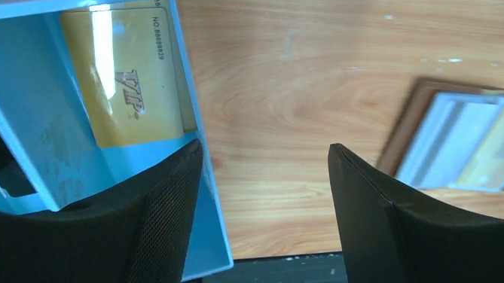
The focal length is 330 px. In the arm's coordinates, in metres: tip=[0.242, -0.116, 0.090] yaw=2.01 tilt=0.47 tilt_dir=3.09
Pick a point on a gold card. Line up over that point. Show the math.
Gold card: pixel (118, 38)
Where the gripper would land: (242, 82)
Error right in the image ≈ -0.069 m
Error up in the image ≈ 0.036 m
Image right, in the arm's axes = (cos(yaw), sin(yaw)) = (cos(2.01), sin(2.01)) = (-0.425, 0.905)
Image up, in the arm's axes = (-sin(yaw), cos(yaw)) = (-0.905, -0.425)
Move = error right × image right + error up × image up = -0.069 × (-0.425, 0.905) + 0.036 × (-0.905, -0.425) = (-0.003, -0.078) m
Goal = tip + move = (0.242, -0.116) + (-0.003, -0.078) = (0.239, -0.194) m
Length of the move = √((-0.003)² + (-0.078)²) = 0.078 m
Already lined up (within 0.02 m)? 0.078 ≥ 0.02, so no
